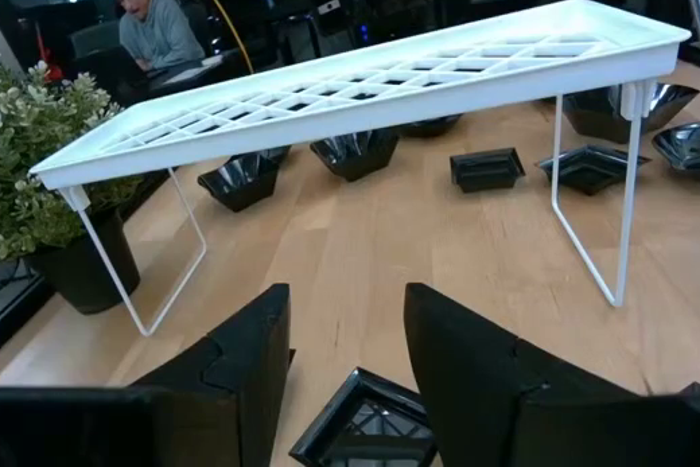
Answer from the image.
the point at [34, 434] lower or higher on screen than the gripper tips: Lower
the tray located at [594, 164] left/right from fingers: Right: 0.230 m
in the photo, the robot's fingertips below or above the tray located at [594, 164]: Below
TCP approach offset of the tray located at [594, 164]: 0.264 m
